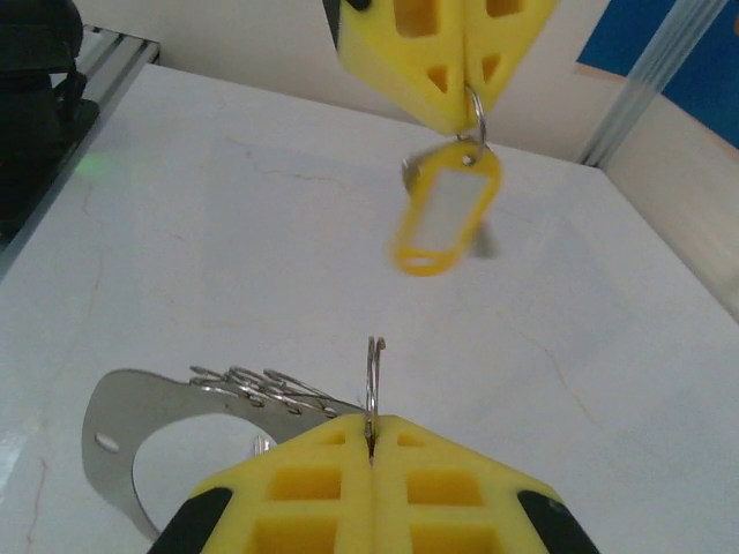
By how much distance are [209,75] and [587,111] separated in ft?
1.97

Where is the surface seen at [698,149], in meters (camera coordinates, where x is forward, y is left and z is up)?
(0.627, -0.462, 0.178)

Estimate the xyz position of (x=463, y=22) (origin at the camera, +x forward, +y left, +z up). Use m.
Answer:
(0.095, -0.020, 0.054)

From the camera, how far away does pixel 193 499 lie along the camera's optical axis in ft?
0.20

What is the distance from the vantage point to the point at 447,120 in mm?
105

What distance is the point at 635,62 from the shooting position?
69.9cm

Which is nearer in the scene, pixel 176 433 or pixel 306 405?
pixel 306 405

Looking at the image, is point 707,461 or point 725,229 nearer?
point 707,461

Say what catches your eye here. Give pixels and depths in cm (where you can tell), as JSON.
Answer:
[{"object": "yellow tag", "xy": [445, 219], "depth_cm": 12.2}, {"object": "thin metal ring", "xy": [479, 115]}]

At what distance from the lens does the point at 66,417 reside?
24.1 centimetres

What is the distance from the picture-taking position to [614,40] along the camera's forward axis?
2.204 feet

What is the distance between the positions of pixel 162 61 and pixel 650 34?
711 mm

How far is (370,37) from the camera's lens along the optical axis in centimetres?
9.4

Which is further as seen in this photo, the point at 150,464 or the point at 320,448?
the point at 150,464

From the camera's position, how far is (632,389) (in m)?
0.39

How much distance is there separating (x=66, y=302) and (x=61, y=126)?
196 mm

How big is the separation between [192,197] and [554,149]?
64.2 centimetres

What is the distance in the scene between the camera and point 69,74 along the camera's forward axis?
408 millimetres
